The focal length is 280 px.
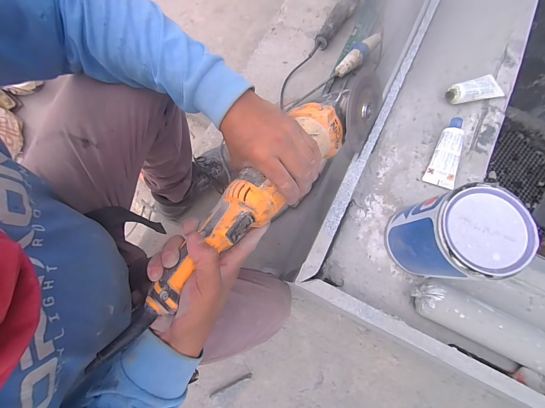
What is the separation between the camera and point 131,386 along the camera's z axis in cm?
24.4

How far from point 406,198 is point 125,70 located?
0.415 meters

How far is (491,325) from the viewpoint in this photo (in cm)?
34.0

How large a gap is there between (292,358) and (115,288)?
0.543 m

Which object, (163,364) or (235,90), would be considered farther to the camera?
(235,90)

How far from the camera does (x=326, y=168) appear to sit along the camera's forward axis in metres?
0.854

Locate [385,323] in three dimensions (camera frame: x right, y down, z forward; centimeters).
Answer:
(13.9, 14.7, 33.7)

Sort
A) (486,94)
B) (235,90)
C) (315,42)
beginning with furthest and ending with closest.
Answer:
(315,42) → (486,94) → (235,90)

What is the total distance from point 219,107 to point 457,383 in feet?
2.986

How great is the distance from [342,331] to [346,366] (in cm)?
8.6

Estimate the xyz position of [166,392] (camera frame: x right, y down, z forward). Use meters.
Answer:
(-0.098, 0.175, 0.247)

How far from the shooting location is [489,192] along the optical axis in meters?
0.297

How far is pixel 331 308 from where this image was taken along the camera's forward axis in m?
0.762

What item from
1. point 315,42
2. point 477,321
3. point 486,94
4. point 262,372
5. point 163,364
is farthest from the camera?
point 315,42

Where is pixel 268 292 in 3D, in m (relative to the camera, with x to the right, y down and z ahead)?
(-0.008, 0.179, 0.549)

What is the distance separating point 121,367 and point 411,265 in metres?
0.357

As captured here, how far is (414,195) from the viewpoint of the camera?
0.426 metres

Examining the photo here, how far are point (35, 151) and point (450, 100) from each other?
0.640 meters

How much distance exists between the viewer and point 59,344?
0.230 m

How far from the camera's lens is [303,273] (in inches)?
13.70

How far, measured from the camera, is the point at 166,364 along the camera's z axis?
0.250 meters

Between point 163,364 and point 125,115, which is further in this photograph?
point 125,115

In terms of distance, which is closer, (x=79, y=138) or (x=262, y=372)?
(x=79, y=138)
